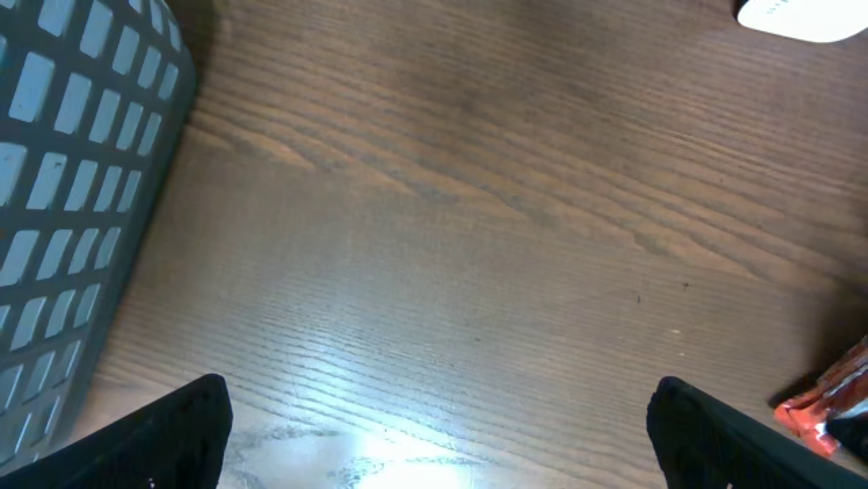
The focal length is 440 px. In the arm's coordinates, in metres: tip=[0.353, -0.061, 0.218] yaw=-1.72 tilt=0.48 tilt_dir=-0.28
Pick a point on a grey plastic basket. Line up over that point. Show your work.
Grey plastic basket: pixel (98, 80)
Going straight down, the gripper lands at: (413, 296)
Error right in the picture ≈ -0.151 m
Error up in the picture ≈ 0.110 m
Picture right, in the arm's axes = (cos(yaw), sin(yaw)) = (cos(-1.72), sin(-1.72)) = (-0.149, -0.989)
Picture up, in the arm's axes = (-sin(yaw), cos(yaw)) = (0.989, -0.149)
Move = error right * picture right + error up * picture up = -0.151 * (-0.149, -0.989) + 0.110 * (0.989, -0.149) = (0.131, 0.133) m
New position = tip + move = (0.353, -0.061) + (0.131, 0.133) = (0.484, 0.072) m
Distance to move = sqrt(0.131^2 + 0.133^2) = 0.187 m
Lined up before the move (within 0.02 m)? 0.187 >= 0.02, so no
